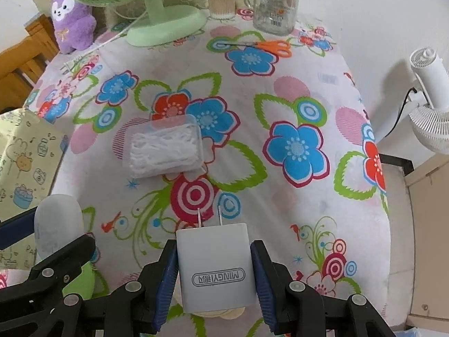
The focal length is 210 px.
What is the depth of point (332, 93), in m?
0.26
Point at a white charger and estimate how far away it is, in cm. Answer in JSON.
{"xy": [215, 262], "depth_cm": 10.4}
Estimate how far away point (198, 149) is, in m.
0.23
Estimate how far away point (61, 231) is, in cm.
11.2
